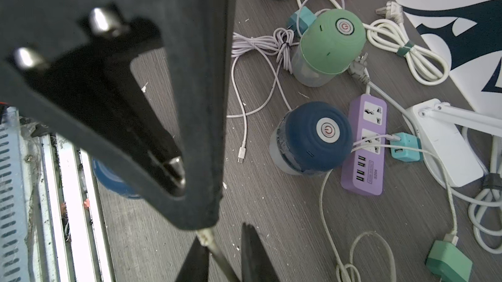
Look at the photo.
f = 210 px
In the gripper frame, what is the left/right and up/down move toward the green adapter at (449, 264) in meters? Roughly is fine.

0.31 to the right, 0.22 down

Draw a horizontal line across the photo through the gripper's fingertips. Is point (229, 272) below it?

yes

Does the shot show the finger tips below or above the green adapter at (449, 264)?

above

